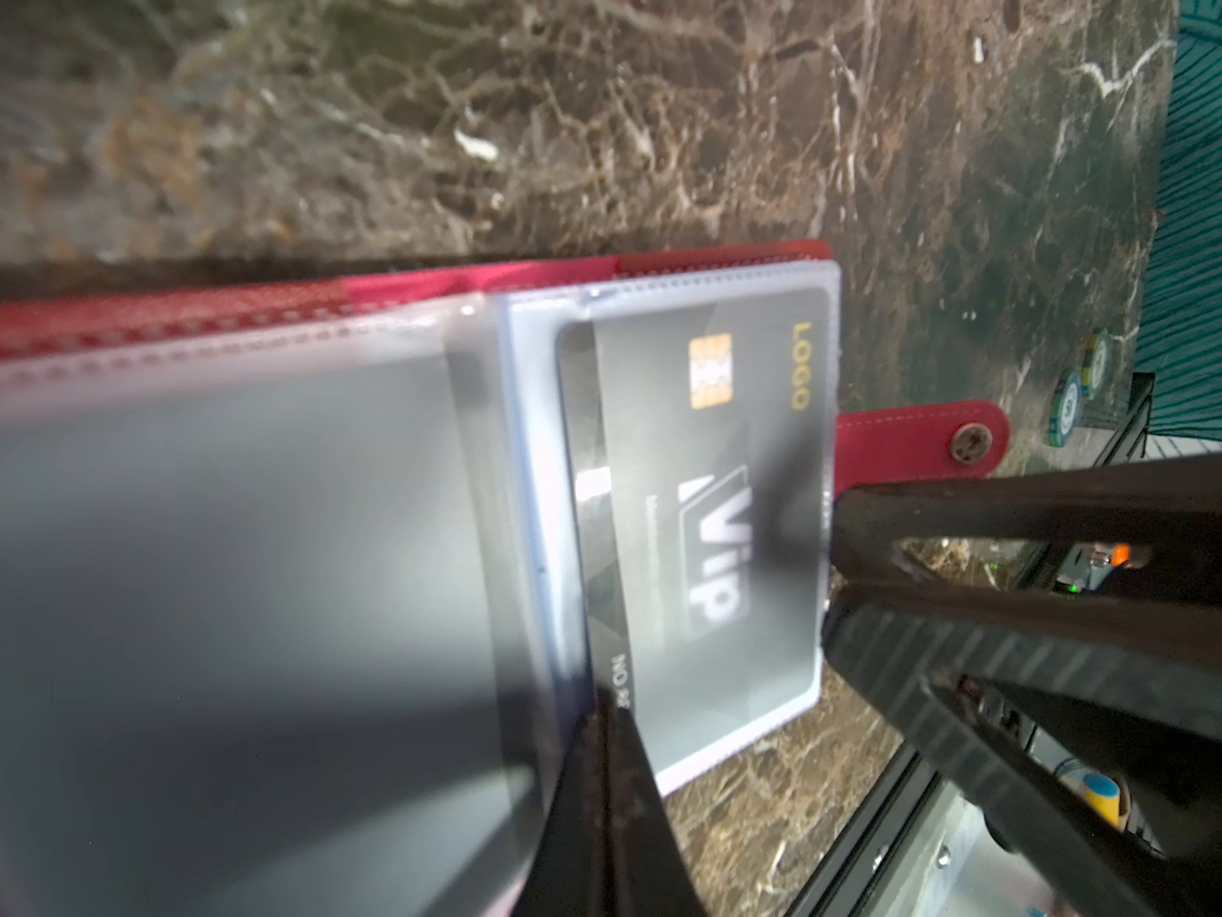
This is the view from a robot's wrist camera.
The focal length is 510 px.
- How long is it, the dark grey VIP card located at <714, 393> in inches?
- 3.2in
